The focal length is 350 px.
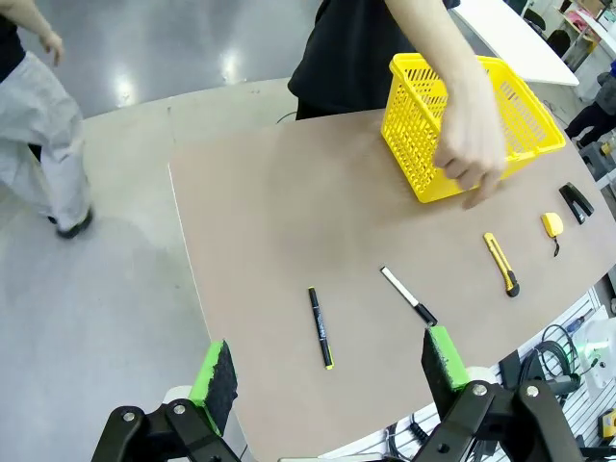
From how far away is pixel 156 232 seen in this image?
1.455 m

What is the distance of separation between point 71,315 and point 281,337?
3.998ft

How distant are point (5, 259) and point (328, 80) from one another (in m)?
1.668

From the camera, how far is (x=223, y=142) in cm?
64.2

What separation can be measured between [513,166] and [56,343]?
170.1 centimetres

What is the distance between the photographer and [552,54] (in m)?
1.210

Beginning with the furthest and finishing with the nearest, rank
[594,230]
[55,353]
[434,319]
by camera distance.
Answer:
[55,353]
[594,230]
[434,319]

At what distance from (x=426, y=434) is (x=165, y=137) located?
170.1 cm

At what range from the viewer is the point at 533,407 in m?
0.075

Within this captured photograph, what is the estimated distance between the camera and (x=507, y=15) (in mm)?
1262

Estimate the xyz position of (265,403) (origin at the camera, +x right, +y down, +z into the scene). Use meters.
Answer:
(-0.061, 0.253, 0.475)

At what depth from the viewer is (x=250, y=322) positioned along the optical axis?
1.711 ft

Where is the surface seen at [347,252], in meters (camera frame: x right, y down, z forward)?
(0.071, 0.032, 0.596)

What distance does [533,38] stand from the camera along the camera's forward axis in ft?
4.001

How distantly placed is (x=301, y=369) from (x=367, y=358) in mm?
107

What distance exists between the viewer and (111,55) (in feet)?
6.091

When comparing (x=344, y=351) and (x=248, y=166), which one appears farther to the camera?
(x=248, y=166)

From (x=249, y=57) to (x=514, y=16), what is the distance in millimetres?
1585

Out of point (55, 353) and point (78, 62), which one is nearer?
point (55, 353)

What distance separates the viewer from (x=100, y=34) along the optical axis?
1.938m

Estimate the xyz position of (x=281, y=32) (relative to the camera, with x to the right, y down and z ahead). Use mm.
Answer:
(-177, -1426, 2183)

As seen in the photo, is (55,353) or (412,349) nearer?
(412,349)

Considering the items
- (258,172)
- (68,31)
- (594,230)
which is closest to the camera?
(258,172)
